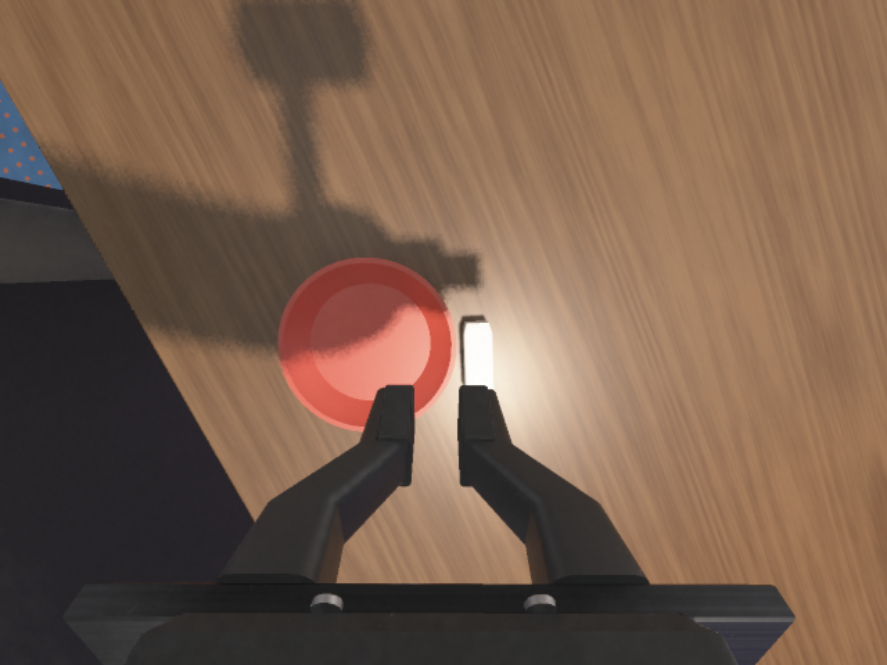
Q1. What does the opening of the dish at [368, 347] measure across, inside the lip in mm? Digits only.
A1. 93

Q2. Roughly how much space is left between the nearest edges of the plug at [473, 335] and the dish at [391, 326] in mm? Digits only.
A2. 6

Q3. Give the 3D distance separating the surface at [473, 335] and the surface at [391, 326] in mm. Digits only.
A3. 48

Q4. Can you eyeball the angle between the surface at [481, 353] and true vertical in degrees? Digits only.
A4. 90

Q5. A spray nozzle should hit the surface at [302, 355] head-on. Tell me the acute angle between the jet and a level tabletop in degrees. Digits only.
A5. 44

